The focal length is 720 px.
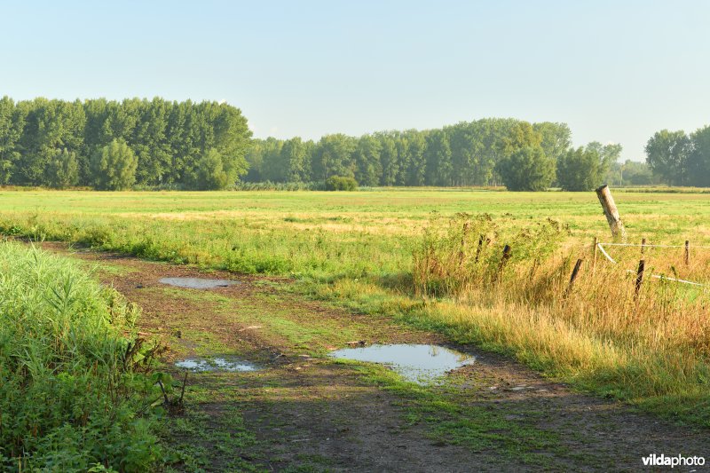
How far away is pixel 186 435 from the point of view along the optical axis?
687 centimetres

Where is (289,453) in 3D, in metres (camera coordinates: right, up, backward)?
(-0.58, -1.92, -6.38)

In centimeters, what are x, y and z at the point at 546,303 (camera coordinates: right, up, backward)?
(342, -119, -1289)

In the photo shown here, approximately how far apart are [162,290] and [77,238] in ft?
42.7

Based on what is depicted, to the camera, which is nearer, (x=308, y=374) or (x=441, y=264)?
(x=308, y=374)

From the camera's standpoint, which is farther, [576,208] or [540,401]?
[576,208]

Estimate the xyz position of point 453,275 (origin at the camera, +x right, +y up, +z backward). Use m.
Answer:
(2.13, -0.84, -15.49)

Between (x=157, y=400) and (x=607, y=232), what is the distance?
32.6 meters

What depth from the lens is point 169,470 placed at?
5.90 m

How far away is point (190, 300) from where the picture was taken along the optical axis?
49.2 feet

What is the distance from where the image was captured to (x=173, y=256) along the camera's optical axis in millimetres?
22047

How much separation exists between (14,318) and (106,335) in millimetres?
1345

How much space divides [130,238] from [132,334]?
1637cm

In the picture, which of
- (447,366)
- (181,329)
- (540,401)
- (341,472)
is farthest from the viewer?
(181,329)

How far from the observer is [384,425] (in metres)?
7.16

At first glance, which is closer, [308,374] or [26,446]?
[26,446]

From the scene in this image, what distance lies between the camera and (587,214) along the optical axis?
5497 centimetres

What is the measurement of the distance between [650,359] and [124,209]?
178ft

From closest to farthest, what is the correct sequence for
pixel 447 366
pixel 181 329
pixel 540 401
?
1. pixel 540 401
2. pixel 447 366
3. pixel 181 329

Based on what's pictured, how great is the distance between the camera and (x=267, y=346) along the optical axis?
1082 cm

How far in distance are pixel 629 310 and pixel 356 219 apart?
1375 inches

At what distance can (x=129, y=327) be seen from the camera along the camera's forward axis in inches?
436

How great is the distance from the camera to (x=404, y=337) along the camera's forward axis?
11812 millimetres
